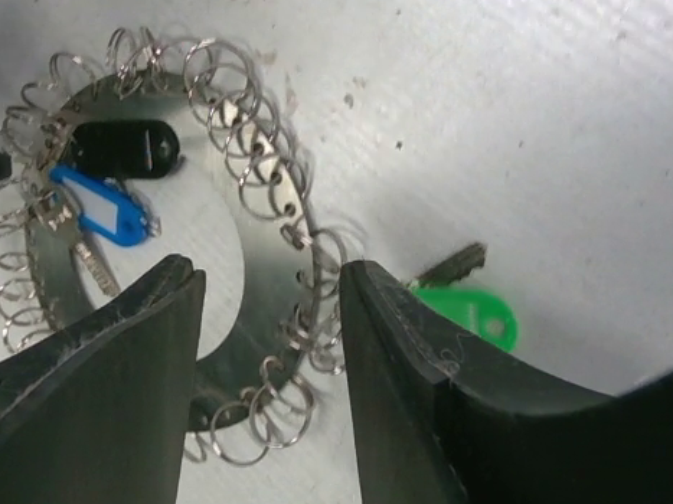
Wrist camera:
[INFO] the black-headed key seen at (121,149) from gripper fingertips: 10.8 cm
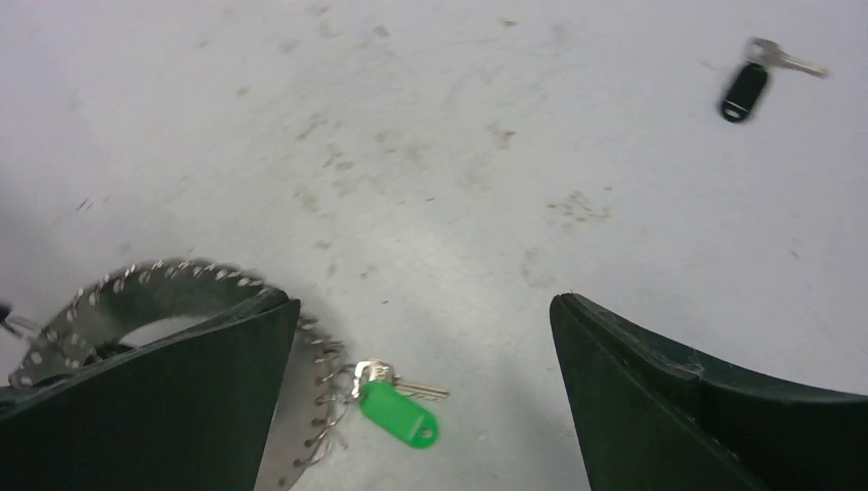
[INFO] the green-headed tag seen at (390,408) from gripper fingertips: 11.7 cm
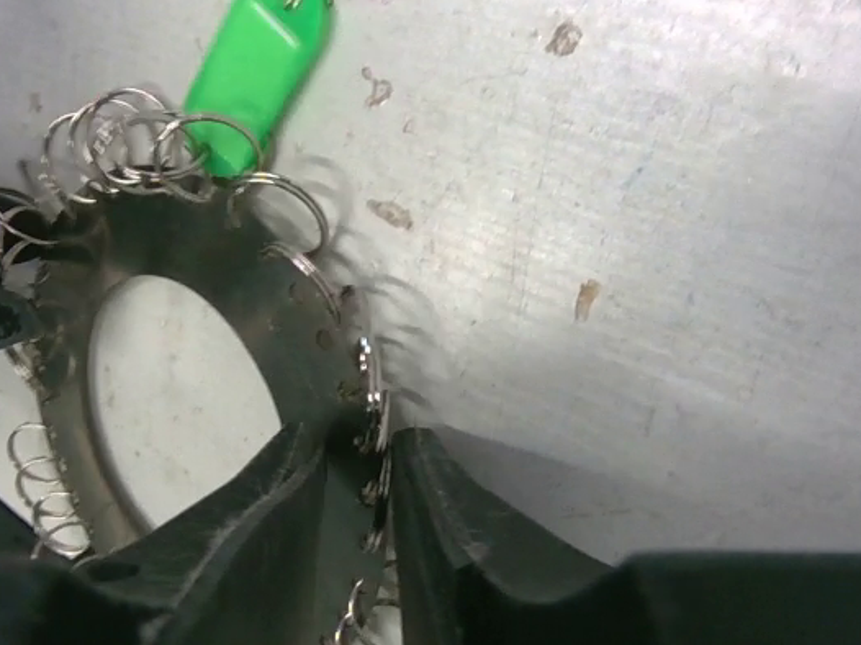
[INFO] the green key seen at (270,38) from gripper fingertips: 8.3 cm
